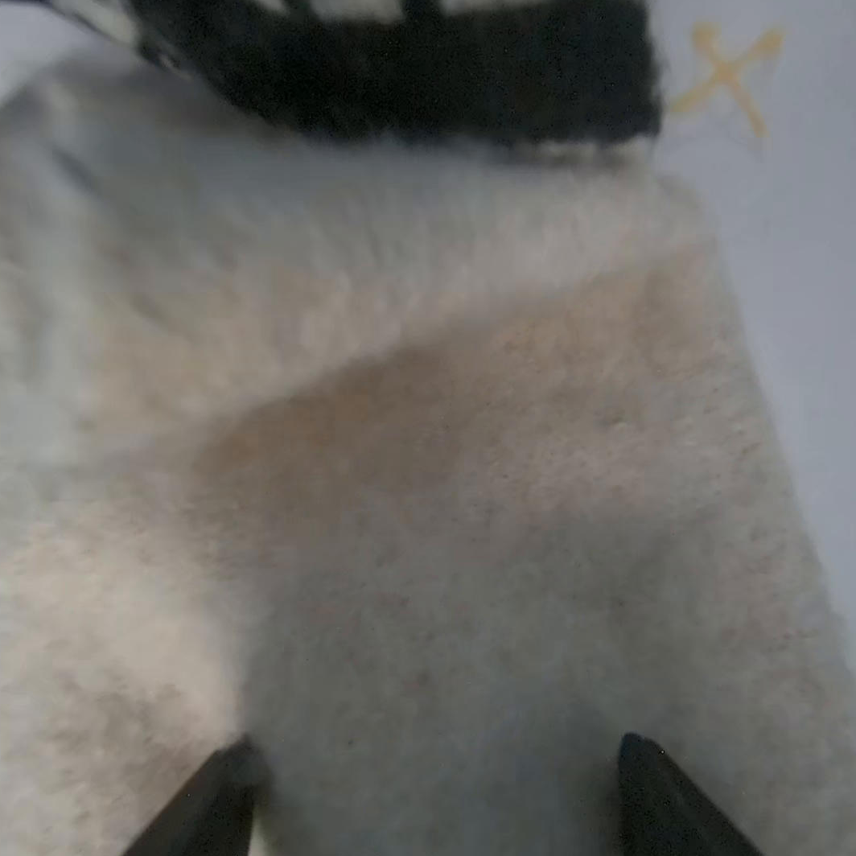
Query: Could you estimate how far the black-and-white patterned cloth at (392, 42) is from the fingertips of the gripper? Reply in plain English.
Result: The gap between the jaw tips and the black-and-white patterned cloth at (392, 42) is about 0.108 m.
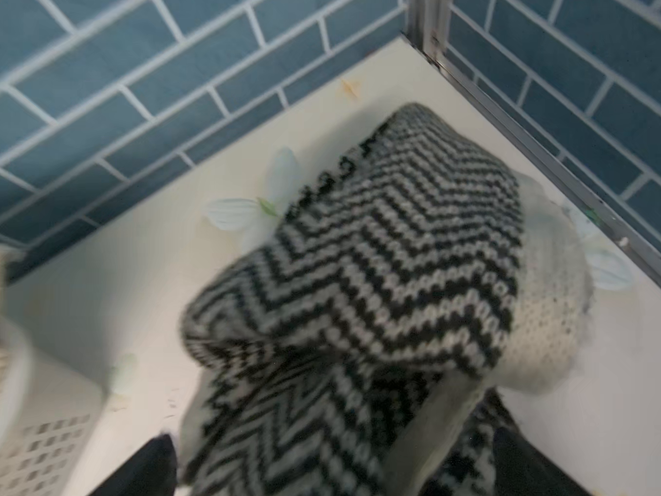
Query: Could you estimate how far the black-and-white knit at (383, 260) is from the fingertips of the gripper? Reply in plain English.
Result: The gap between the jaw tips and the black-and-white knit at (383, 260) is about 0.054 m.
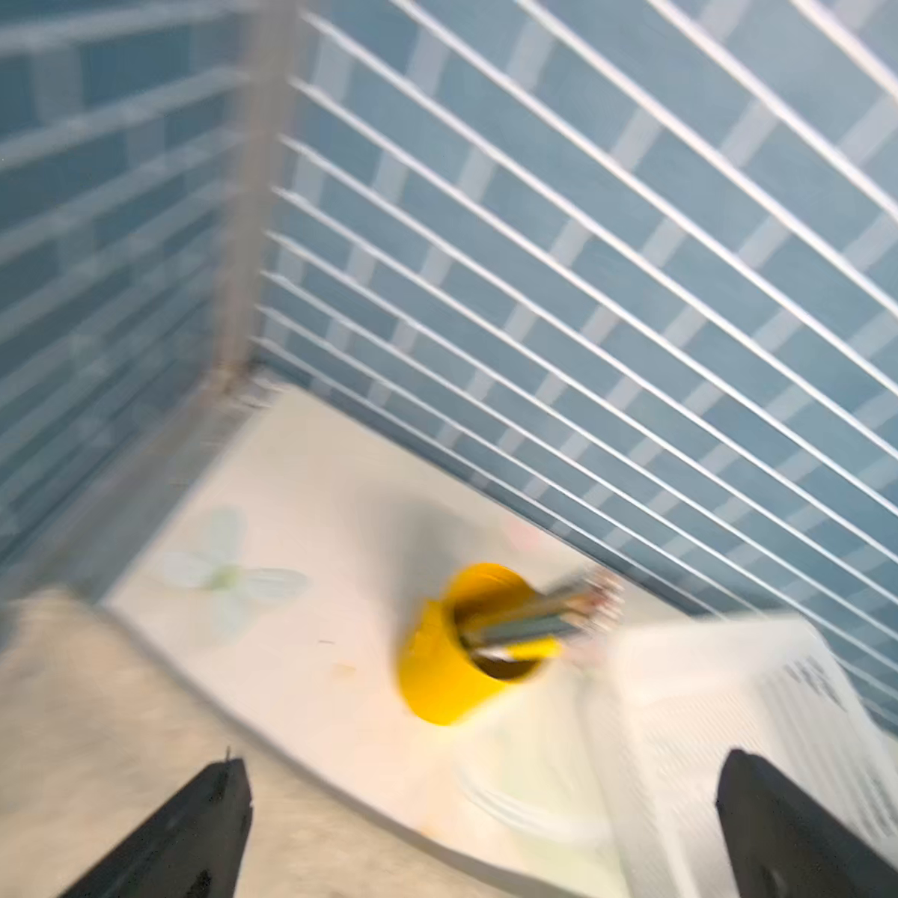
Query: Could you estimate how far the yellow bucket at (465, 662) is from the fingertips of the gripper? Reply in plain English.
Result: The gap between the jaw tips and the yellow bucket at (465, 662) is about 0.276 m.
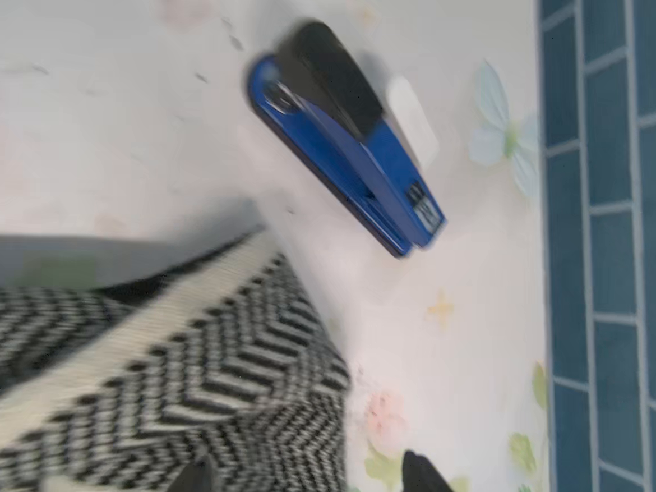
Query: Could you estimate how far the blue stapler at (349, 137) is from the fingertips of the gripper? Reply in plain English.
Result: The gap between the jaw tips and the blue stapler at (349, 137) is about 0.162 m.
